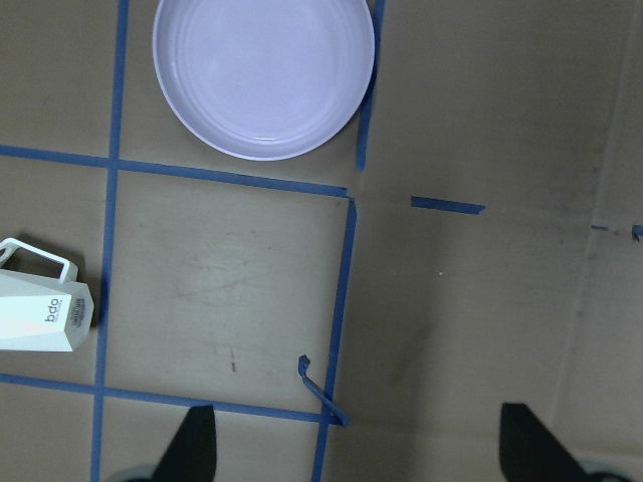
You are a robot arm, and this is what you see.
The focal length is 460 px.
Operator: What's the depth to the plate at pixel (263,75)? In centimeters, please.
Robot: 44.1 centimeters, roughly.
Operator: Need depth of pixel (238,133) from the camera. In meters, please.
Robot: Its depth is about 0.445 meters.
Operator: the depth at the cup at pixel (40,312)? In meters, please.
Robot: 0.415 meters.
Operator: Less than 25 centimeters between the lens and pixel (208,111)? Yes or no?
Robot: no
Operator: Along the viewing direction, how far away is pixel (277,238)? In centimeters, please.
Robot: The depth is 46.8 centimeters.
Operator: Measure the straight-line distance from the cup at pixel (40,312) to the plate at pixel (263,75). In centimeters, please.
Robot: ~29.7 centimeters
